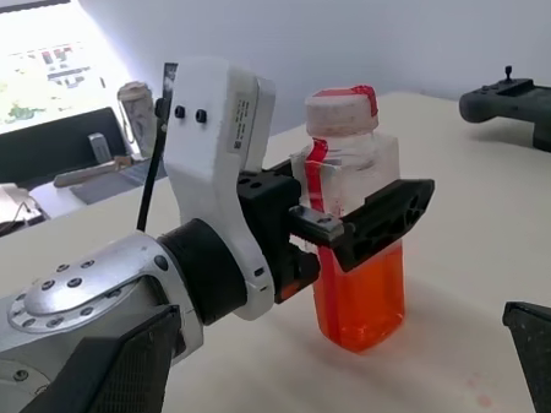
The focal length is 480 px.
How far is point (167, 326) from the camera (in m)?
0.098
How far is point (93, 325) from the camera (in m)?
0.191
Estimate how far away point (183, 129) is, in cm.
22.1
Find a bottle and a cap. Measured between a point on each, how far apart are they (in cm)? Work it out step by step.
Bottle: pixel (352, 161), depth ≈ 26.6 cm
Cap: pixel (338, 112), depth ≈ 26.0 cm
Difference across the image ≈ 2.6 cm
Depth difference = 26.6 - 26.0 = 0.6 cm
Straight-line distance = √(difference across the image² + depth difference²) = √(2.6² + 0.6²) = 2.7 cm
